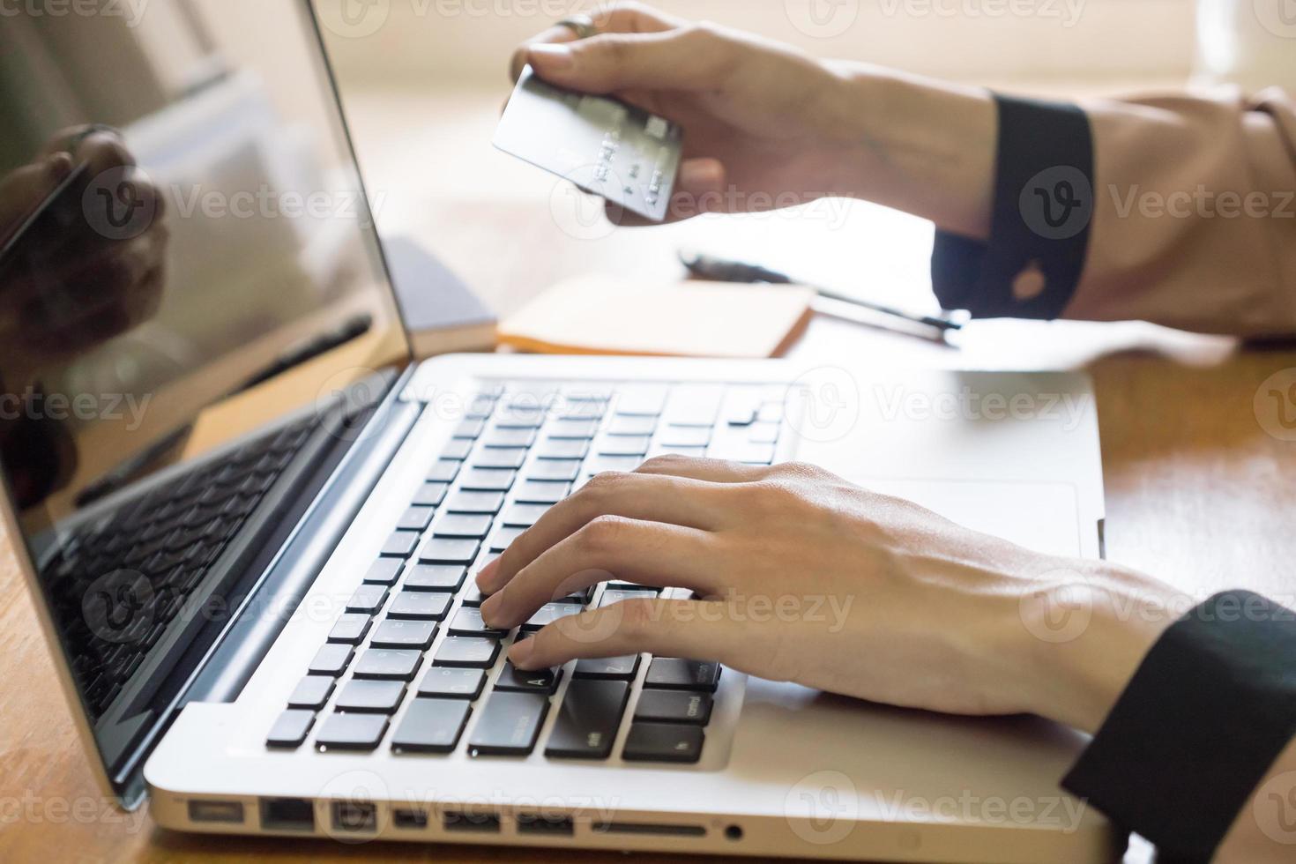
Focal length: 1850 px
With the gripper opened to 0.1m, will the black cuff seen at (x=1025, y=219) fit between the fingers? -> yes
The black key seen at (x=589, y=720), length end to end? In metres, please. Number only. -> 0.029
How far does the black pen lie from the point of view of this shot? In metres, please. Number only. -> 0.866
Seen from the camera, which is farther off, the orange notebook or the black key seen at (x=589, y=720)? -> orange notebook
